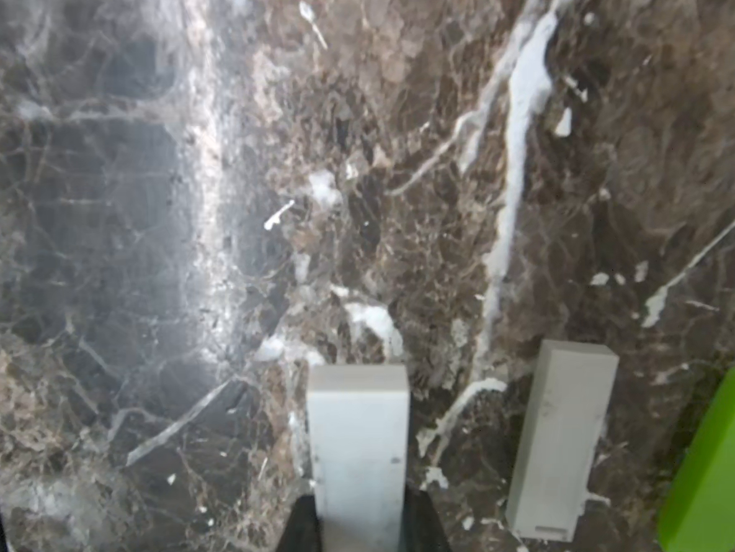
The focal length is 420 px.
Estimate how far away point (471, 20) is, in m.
0.095
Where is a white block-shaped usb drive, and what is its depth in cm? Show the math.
Position in the image: (577, 369)
Endpoints: (536, 538), (582, 343)
Apparent size = √((582 - 536)² + (538 - 343)²) = 200 px
Actual size ≈ 5.7 cm
Distance from the camera = focal length × actual size / apparent size = 420 × 5.7 / 200 = 12.0 cm
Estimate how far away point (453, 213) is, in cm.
10.7
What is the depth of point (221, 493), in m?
0.131
